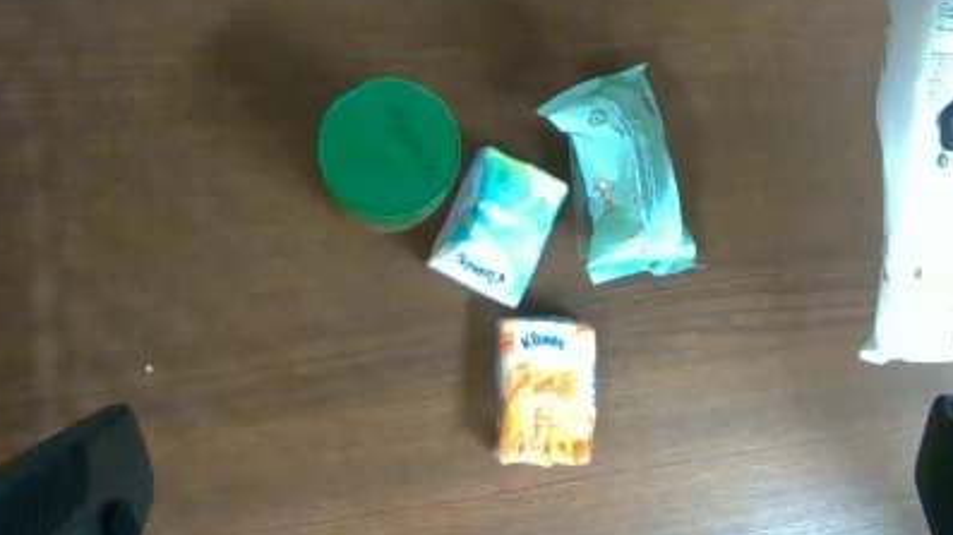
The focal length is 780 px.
(1) In a mirrored copy of the camera image, which side of the green screw lid would the teal packet near (603,111) appear on: left or right?
Solution: left
(2) Counting the green screw lid and the teal packet near (603,111), how many lie further right in the image than the teal packet near (603,111): one or none?
Solution: none
